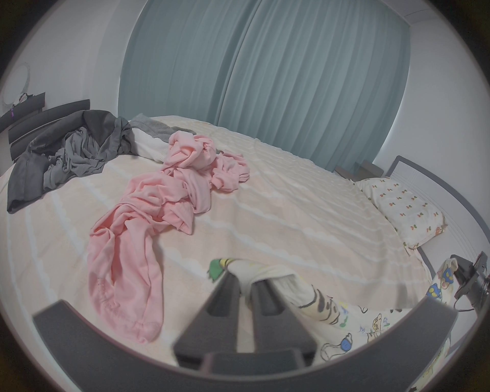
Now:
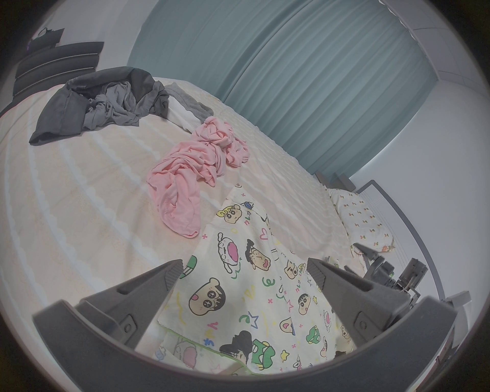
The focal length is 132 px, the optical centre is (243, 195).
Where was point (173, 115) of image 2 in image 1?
[141, 149]
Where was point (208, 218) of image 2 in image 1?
[177, 301]
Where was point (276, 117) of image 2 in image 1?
[274, 123]
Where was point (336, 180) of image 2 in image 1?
[360, 169]
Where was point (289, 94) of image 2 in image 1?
[280, 94]
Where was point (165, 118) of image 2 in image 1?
[136, 154]
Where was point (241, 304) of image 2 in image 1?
out of view
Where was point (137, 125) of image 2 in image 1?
[100, 171]
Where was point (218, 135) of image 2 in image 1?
[184, 153]
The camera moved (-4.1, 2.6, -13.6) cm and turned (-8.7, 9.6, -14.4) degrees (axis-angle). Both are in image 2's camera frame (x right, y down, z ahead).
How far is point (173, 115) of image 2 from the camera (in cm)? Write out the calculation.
Same point in image 1: (141, 149)
Lens distortion: too large to triangulate
Depth ≈ 34.2 cm
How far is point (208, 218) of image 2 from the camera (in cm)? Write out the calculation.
Same point in image 1: (177, 301)
Lens distortion: too large to triangulate
Depth ≈ 23.6 cm
